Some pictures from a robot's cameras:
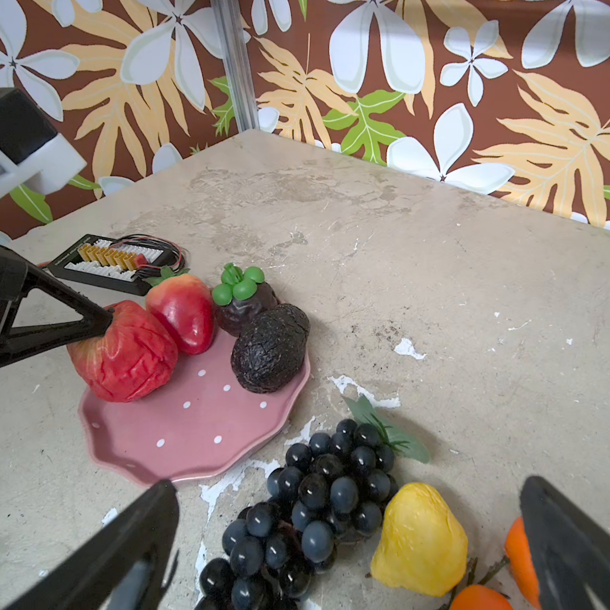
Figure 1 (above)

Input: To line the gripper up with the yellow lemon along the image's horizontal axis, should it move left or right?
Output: right
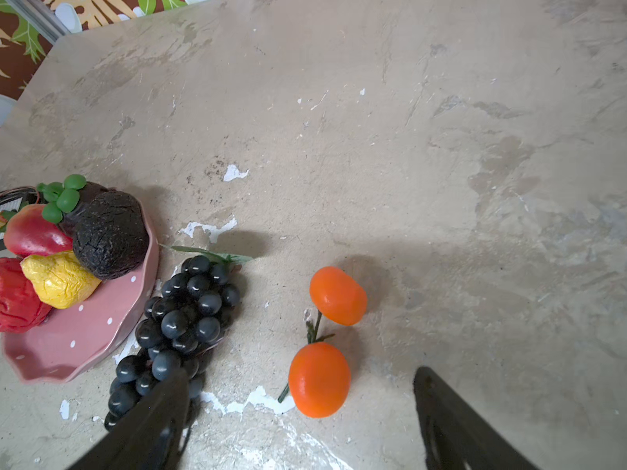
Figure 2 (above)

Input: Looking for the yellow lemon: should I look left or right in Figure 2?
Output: left
